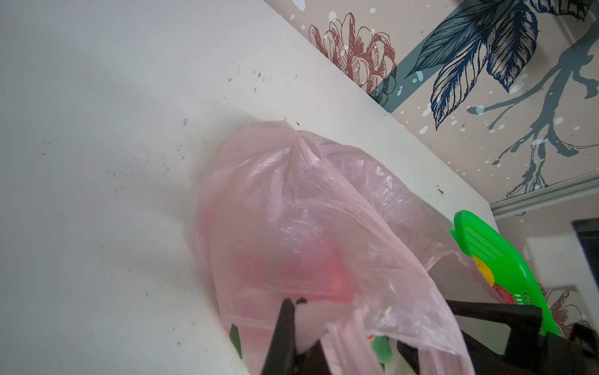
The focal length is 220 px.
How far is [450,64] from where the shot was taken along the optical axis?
526 millimetres

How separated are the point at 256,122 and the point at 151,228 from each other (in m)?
0.19

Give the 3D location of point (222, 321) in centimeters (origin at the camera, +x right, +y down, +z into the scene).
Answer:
(-7.0, 11.3, 20.1)

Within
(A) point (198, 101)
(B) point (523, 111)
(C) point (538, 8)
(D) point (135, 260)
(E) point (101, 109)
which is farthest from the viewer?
(B) point (523, 111)

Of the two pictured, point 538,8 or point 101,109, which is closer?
point 101,109

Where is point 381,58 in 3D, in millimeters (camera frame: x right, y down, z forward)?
(199, -293, 537)

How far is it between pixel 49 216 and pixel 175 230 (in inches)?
3.43

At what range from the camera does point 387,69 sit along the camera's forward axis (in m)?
0.55

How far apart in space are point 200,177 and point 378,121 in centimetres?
46.7

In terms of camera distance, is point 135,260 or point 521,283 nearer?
point 135,260

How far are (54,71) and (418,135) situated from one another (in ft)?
2.50

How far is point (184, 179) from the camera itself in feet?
0.76

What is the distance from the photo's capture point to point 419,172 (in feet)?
1.89

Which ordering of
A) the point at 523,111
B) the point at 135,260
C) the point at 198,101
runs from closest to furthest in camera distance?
the point at 135,260, the point at 198,101, the point at 523,111

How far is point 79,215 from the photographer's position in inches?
6.78

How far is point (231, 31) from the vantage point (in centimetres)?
36.8

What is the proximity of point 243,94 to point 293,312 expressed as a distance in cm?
31.2

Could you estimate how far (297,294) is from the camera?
0.19 m

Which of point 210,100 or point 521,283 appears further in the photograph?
point 521,283

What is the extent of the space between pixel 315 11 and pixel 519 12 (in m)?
0.40

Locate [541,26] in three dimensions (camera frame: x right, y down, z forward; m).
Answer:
(0.484, -0.301, 0.450)

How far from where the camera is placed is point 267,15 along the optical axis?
1.489 ft

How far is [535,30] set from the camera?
1.497 ft
